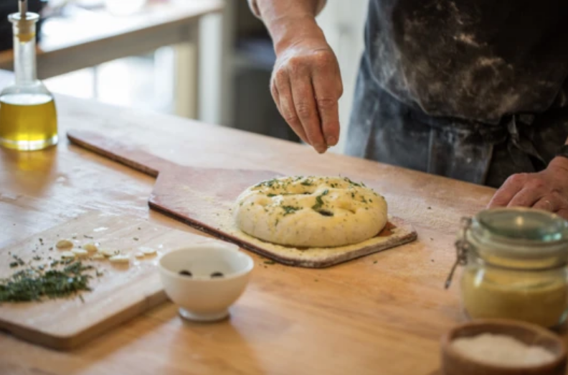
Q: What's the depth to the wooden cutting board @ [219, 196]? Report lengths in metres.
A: Roughly 1.865 metres
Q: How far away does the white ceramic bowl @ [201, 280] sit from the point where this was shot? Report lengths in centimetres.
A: Roughly 145.8 centimetres
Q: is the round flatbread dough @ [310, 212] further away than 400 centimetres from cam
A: No
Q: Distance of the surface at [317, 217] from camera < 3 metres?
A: Yes
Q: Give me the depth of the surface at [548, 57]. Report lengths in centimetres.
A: Roughly 200.8 centimetres
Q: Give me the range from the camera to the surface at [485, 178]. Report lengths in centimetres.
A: Roughly 210.1 centimetres
